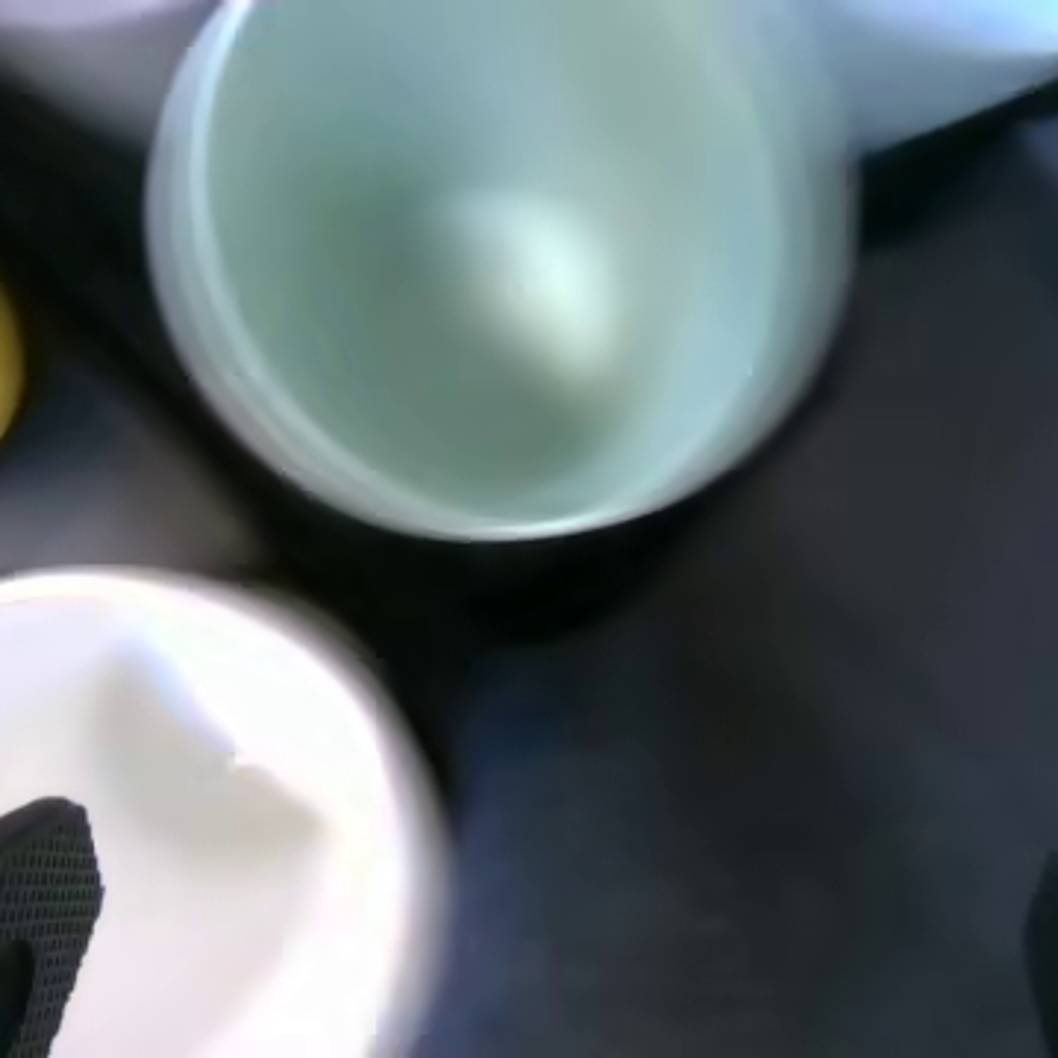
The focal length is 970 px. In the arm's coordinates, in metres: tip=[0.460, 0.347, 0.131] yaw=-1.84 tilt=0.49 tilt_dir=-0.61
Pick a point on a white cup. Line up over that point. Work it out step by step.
White cup: pixel (227, 897)
Where the gripper would land: (479, 689)
Offset right in the picture ~ -0.048 m
Offset up in the picture ~ -0.039 m
Picture right, in the arm's axes = (cos(yaw), sin(yaw)) = (cos(-1.84), sin(-1.84)) = (-0.266, -0.964)
Picture up, in the arm's axes = (-sin(yaw), cos(yaw)) = (0.964, -0.266)
Move = offset right * picture right + offset up * picture up = -0.048 * (-0.266, -0.964) + (-0.039) * (0.964, -0.266) = (-0.025, 0.057) m
Goal = tip + move = (0.460, 0.347) + (-0.025, 0.057) = (0.435, 0.404) m
Distance to move = sqrt((-0.025)**2 + 0.057**2) = 0.062 m
Lined up already (within 0.02 m)? 0.062 >= 0.02, so no
